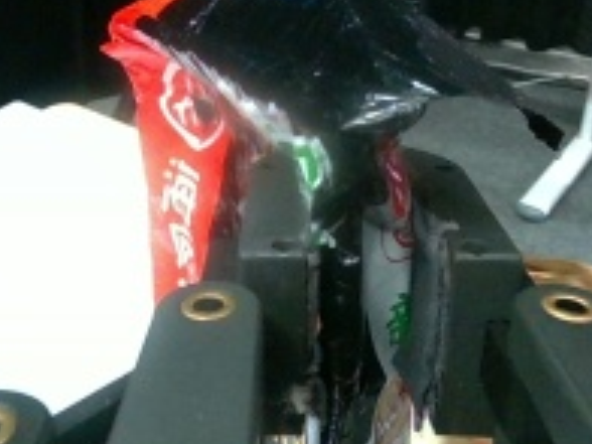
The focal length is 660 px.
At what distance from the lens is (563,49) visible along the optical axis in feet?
6.98

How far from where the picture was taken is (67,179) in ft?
2.06

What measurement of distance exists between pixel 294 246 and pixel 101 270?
18.73 inches

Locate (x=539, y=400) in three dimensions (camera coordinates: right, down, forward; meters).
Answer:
(0.024, 0.018, 0.067)

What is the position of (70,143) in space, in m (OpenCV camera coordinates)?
(-0.237, -0.083, 0.683)

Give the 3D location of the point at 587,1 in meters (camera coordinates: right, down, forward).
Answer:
(0.902, -0.684, 1.996)

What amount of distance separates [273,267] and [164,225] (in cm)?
11.2

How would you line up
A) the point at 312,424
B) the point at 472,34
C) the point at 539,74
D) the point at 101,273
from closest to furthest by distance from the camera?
the point at 312,424 < the point at 101,273 < the point at 539,74 < the point at 472,34

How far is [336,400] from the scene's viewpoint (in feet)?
0.29

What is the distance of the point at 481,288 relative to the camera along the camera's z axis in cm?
7.8

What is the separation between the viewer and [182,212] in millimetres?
175

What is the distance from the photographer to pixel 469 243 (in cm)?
7.9

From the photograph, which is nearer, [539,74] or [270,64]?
[270,64]

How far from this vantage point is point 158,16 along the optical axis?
134 millimetres

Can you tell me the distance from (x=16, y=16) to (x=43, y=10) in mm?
75

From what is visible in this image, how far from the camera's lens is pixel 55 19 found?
1.54 meters

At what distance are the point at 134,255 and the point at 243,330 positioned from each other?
487mm

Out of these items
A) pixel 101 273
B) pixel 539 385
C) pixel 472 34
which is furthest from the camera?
pixel 472 34

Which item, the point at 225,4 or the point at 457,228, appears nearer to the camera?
the point at 457,228

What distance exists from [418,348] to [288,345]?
2.0 centimetres

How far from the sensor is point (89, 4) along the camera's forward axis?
1.61 metres

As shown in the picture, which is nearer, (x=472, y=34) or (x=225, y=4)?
(x=225, y=4)

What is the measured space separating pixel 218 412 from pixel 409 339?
0.04 m
